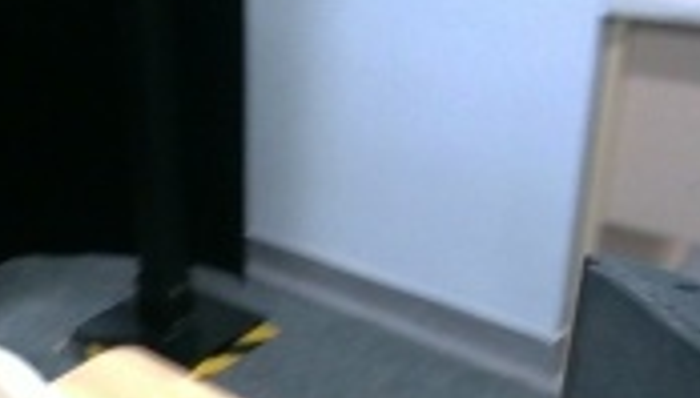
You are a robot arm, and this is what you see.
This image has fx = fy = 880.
Depth-wise, which is further back, pixel (432, 54) or pixel (255, 279)?
(a) pixel (432, 54)
(b) pixel (255, 279)

(b) pixel (255, 279)

distance from camera to pixel (549, 194)?
(a) 4.03 meters
(b) 1.59 meters
(c) 2.53 meters
(d) 1.00 meters

(b) 1.59 meters

Of pixel (86, 215) and pixel (673, 134), which one is farther from the camera?
(a) pixel (86, 215)
(b) pixel (673, 134)

(a) pixel (86, 215)

Pixel (549, 194) from pixel (255, 279), distance?
(a) 0.71 meters
(b) 1.26 meters

(a) 0.71 meters

Please report the distance between the lens and pixel (593, 110).
(a) 1.50 meters
(b) 0.16 meters
(c) 0.72 meters
(d) 0.34 meters

(a) 1.50 meters

From this vantage point, how far off is pixel (653, 146)?
(a) 0.86 meters
(b) 1.49 meters
(c) 2.59 meters
(d) 4.50 meters

(b) 1.49 meters

Tell me the distance between pixel (673, 134) and pixel (432, 54).
(a) 0.85 meters
(b) 0.41 meters
(c) 0.20 meters
(d) 0.09 meters

(b) 0.41 meters

